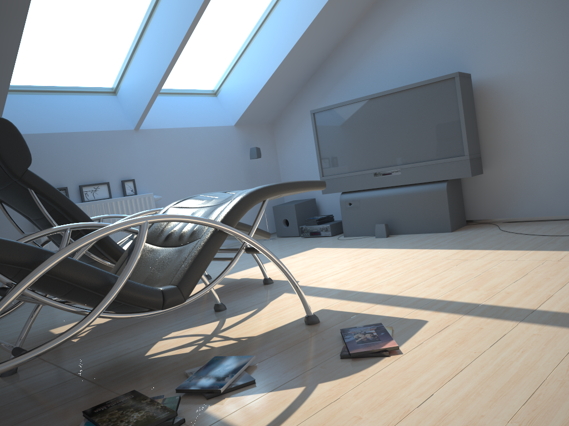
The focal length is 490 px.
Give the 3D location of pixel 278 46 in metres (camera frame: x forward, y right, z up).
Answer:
(5.52, -0.07, 1.86)

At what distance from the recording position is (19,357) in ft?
4.99

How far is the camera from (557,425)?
1258 millimetres

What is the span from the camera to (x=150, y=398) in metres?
1.67

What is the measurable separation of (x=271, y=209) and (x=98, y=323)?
12.2 ft

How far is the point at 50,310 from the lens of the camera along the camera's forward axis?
381 cm

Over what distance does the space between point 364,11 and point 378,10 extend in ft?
0.54

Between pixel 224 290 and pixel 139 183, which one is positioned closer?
pixel 224 290

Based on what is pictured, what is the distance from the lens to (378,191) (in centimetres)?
510

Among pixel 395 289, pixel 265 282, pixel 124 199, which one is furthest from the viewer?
pixel 124 199

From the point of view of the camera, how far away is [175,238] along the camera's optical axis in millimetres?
2354

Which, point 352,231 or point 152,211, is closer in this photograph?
point 152,211

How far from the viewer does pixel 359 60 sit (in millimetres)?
5594

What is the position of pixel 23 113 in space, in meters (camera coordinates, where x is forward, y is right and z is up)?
(4.66, -2.47, 0.94)

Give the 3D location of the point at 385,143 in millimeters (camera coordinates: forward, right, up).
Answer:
(4986, 1020, 700)

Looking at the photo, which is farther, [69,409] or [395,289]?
[395,289]

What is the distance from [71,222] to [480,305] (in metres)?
2.16

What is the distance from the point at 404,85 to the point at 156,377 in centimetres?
422

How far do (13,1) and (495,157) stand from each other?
4.18 meters

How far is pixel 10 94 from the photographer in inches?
186

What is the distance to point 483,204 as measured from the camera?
484 centimetres

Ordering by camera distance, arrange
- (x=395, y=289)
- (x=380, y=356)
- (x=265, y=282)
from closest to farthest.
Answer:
1. (x=380, y=356)
2. (x=395, y=289)
3. (x=265, y=282)

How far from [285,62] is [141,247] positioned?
4.20 meters
